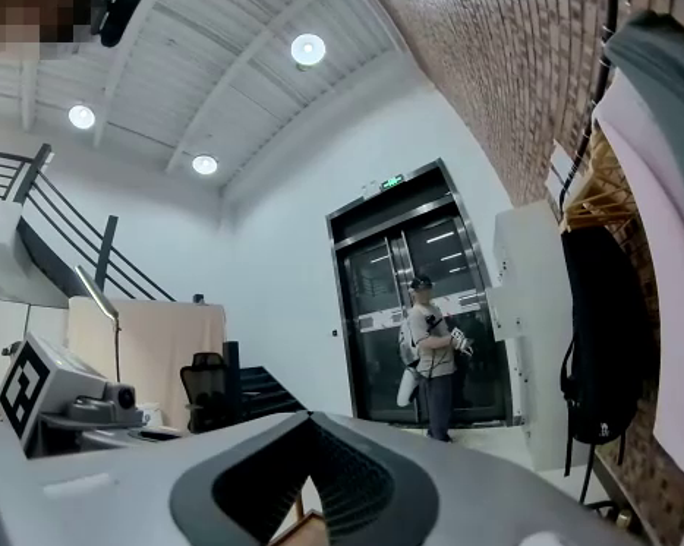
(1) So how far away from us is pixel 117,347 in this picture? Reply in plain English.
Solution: About 0.95 m from the camera.
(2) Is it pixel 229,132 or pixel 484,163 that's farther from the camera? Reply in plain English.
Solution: Pixel 229,132 is the more distant one.
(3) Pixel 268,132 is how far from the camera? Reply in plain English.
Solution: Estimated at 4.53 m.
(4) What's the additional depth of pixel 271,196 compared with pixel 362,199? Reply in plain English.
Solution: That's about 1.18 m.
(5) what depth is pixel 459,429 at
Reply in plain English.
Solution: Pixel 459,429 sits about 1.94 m away.
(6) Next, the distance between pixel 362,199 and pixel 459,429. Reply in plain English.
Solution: That's roughly 3.21 m.
